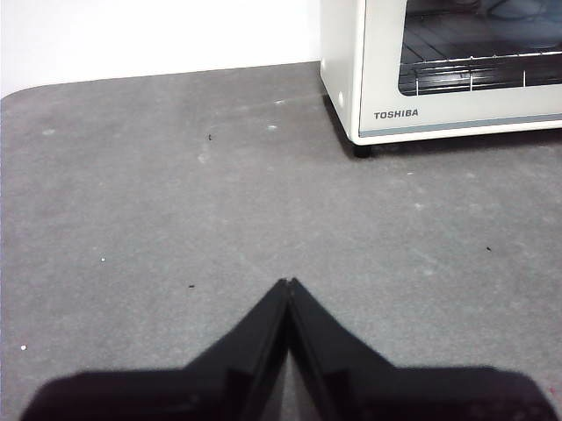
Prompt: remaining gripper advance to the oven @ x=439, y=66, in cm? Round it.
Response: The oven @ x=439, y=66: 26 cm.

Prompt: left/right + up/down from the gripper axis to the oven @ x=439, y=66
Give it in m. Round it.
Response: It's 0.13 m right and 0.07 m up.

